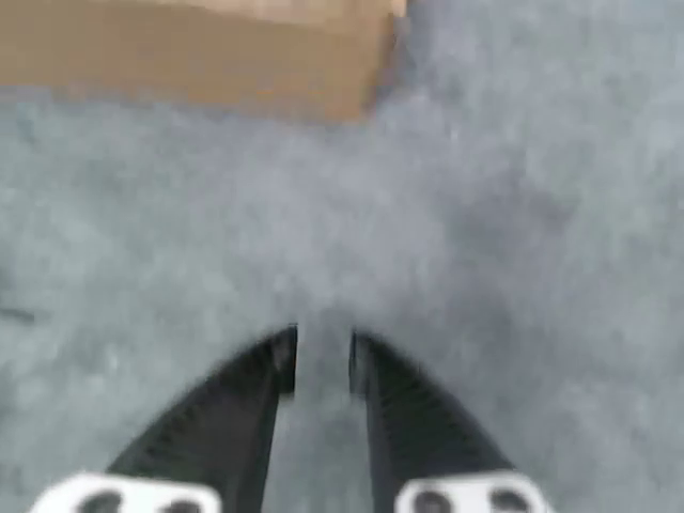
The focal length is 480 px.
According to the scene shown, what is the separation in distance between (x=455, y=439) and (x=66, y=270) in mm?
124

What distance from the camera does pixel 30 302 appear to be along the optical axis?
14.4cm

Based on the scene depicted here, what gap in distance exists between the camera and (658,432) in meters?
0.156

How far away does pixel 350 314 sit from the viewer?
15.5 cm

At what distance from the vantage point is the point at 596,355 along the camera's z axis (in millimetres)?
160

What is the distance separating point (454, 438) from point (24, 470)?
0.121 meters

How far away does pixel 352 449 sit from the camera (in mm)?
145

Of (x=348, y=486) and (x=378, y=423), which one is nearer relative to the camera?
(x=378, y=423)

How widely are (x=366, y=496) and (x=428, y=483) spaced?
0.073 m

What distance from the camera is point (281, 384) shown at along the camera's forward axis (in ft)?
0.377

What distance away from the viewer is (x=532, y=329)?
159mm

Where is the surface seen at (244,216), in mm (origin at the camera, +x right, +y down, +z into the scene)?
(-35, -13, 158)

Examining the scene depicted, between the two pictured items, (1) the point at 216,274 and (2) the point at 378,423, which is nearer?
(2) the point at 378,423

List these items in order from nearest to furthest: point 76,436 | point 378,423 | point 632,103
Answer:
point 378,423 → point 76,436 → point 632,103

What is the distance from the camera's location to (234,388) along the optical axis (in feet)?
0.338

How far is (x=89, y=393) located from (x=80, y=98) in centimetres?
9.7

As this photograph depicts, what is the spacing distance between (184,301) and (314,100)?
0.261 feet

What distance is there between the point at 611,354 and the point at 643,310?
0.020 metres

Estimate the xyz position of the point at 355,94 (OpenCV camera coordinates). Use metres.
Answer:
(0.001, -0.055, 0.163)

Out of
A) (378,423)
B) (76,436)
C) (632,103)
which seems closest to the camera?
(378,423)

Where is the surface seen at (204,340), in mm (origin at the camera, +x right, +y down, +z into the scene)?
(-45, 25, 147)

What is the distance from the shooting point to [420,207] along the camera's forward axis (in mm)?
166
